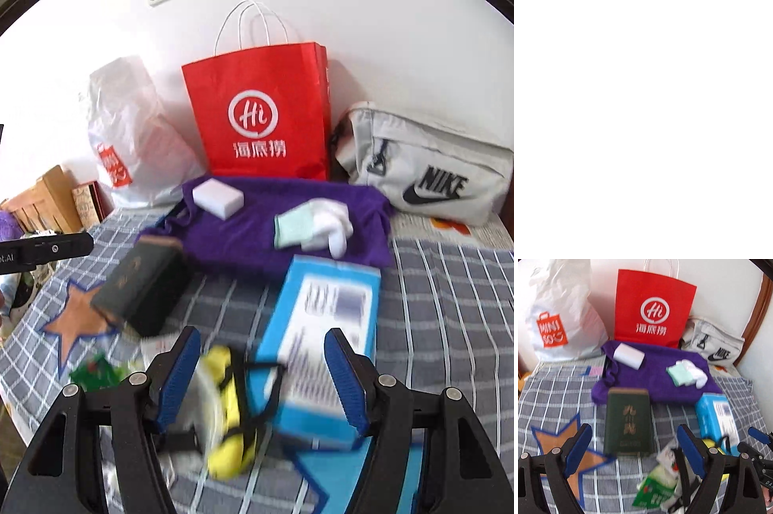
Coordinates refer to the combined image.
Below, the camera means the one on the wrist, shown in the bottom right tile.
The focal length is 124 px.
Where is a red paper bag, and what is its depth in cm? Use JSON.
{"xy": [653, 306], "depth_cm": 28.7}
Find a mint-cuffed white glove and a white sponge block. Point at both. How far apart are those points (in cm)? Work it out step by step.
Mint-cuffed white glove: pixel (687, 373), depth ≈ 33.9 cm
White sponge block: pixel (629, 356), depth ≈ 33.6 cm
Difference in the image plane ≈ 17.6 cm
Depth difference = 33.9 − 33.6 = 0.3 cm
Straight-line distance = √(difference in the image plane² + depth difference²) = √(17.6² + 0.3²) = 17.6 cm
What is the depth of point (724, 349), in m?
0.38
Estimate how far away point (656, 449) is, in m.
0.23
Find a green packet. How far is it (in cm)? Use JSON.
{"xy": [657, 490], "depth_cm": 14.9}
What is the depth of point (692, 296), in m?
0.25
